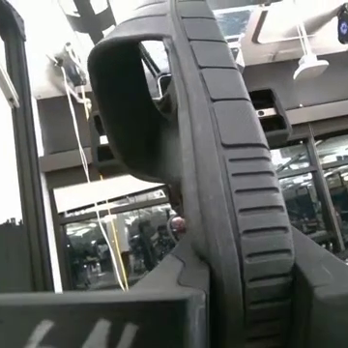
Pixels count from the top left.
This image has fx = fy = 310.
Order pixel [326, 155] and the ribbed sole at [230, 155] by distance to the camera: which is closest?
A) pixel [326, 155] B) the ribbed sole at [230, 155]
B) the ribbed sole at [230, 155]
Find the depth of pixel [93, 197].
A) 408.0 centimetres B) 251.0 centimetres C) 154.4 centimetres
A) 408.0 centimetres
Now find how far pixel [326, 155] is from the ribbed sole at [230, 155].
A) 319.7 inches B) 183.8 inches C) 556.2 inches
B) 183.8 inches
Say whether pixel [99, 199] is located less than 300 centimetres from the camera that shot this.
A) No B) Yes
A) No
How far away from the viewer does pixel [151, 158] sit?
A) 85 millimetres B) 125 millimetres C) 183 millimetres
C) 183 millimetres
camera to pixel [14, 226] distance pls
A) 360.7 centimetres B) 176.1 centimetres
A) 360.7 centimetres
